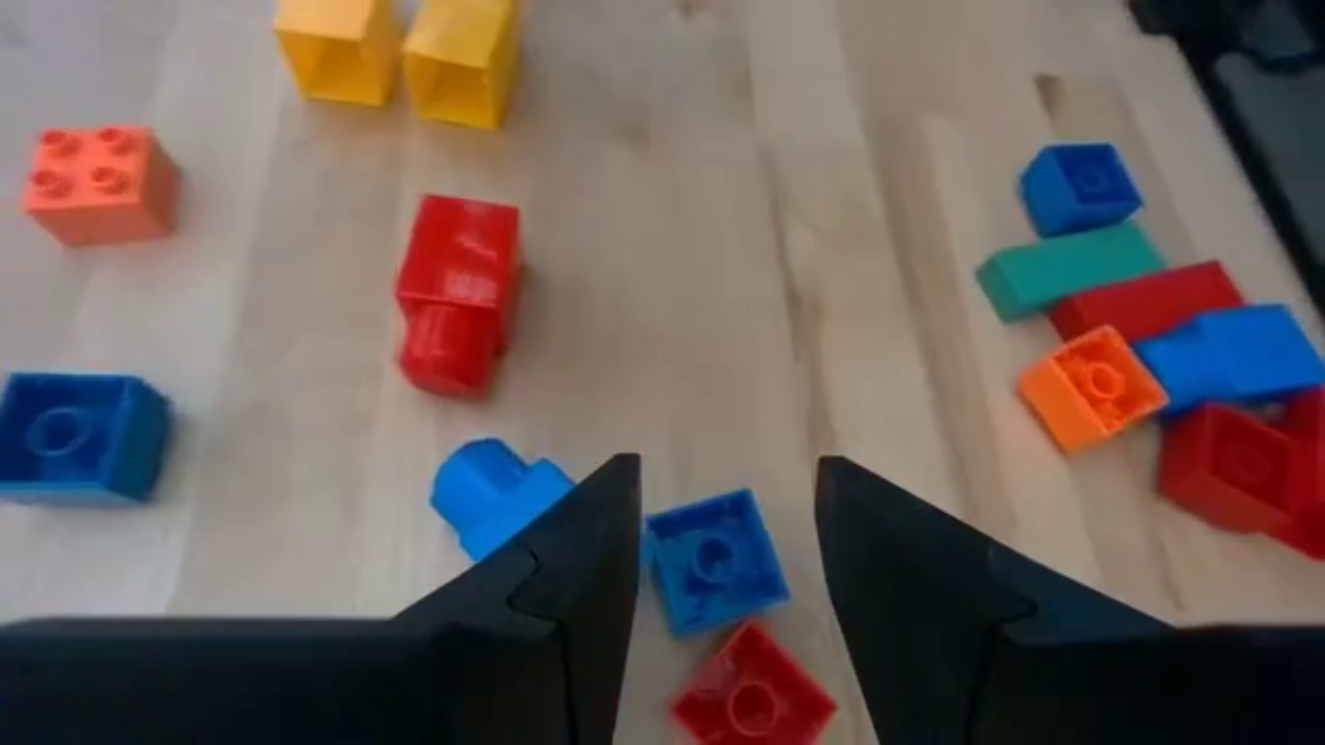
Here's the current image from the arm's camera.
Would the blue block located at (713, 559) make it through a 0.02 m-wide passage?
Answer:
no
Give me the direct distance from the blue block located at (713, 559) to the red block located at (750, 694). Answer in m. Number only.
Answer:
0.035
